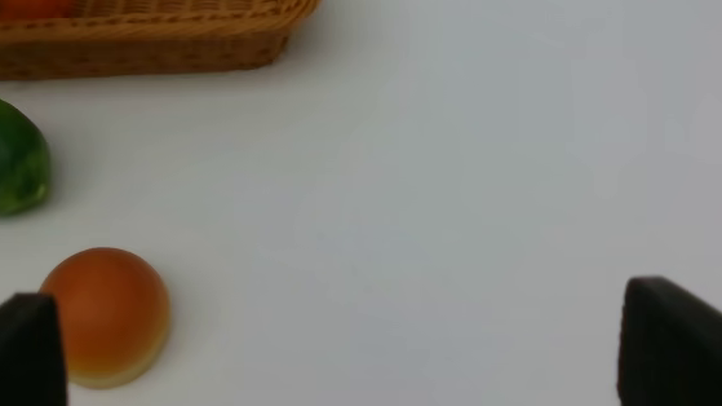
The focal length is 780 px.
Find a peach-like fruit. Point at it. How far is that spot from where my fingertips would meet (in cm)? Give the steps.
Where the fingertips would meet: pixel (335, 319), depth ≈ 12.0 cm
Peach-like fruit: pixel (106, 314), depth ≈ 37.5 cm
Forward = object depth - fingertip depth = 37.5 - 12.0 = 25.5 cm
Right of the fingertips ≈ -10.3 cm
Down from the fingertips ≈ 6.0 cm
Straight-line distance = sqrt(forward^2 + right^2 + down^2) = sqrt(25.5^2 + (-10.3)^2 + 6.0^2) = 28.1 cm
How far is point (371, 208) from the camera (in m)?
0.47
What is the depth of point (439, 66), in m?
0.55
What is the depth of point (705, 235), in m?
0.46
